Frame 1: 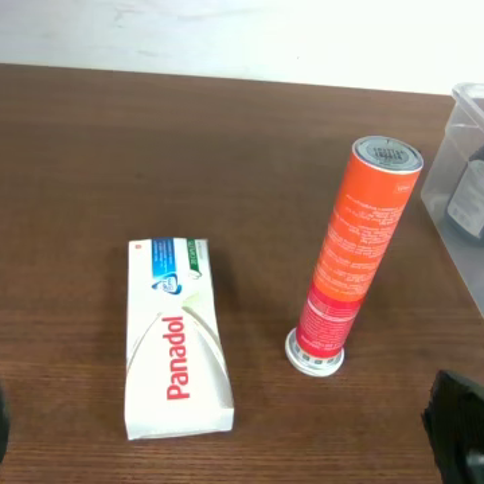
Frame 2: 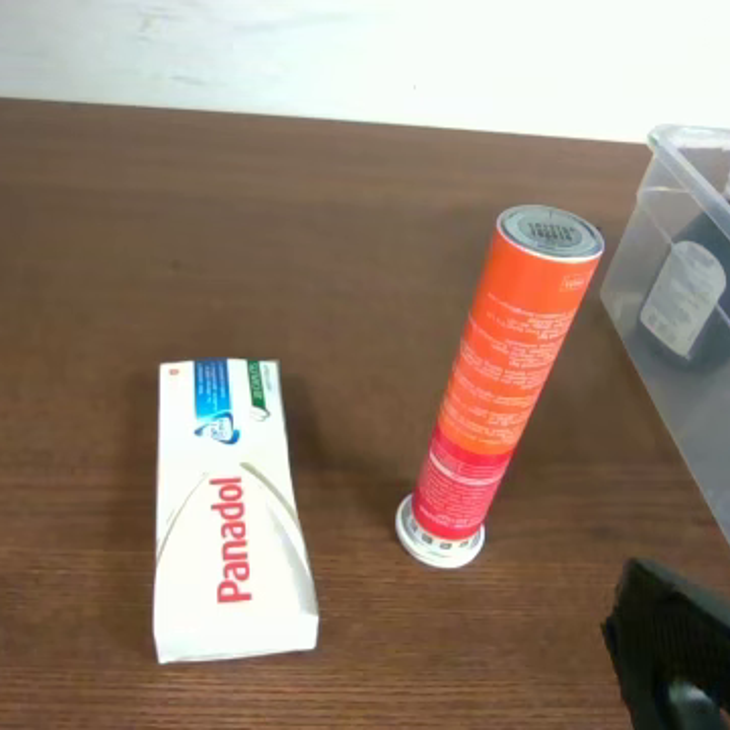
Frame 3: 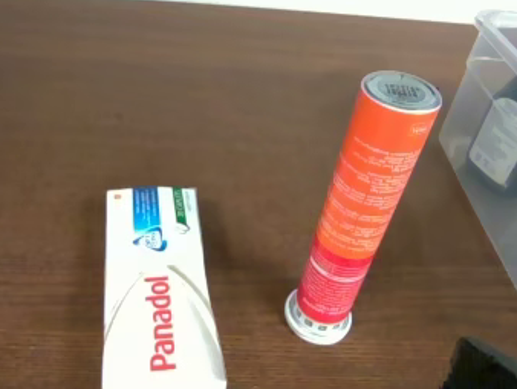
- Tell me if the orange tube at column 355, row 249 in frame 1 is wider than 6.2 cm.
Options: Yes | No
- No
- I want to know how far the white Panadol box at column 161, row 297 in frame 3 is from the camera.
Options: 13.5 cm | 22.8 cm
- 22.8 cm
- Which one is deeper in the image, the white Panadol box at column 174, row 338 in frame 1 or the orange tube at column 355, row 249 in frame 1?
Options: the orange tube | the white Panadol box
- the white Panadol box
